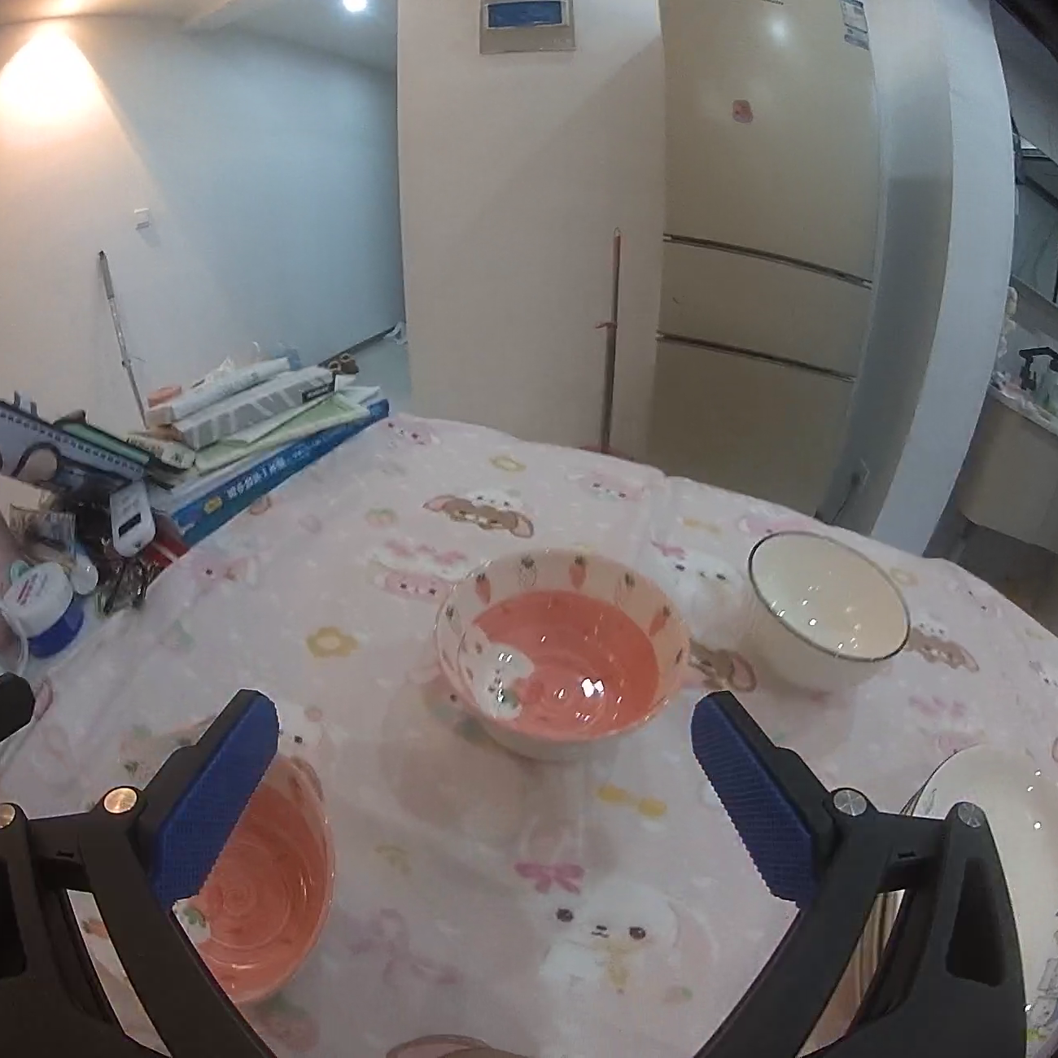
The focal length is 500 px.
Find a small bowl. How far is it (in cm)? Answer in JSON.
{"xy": [565, 648], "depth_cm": 27.9}
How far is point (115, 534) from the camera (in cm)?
32.5
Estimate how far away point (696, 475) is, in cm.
122.8
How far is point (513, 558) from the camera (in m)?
0.272
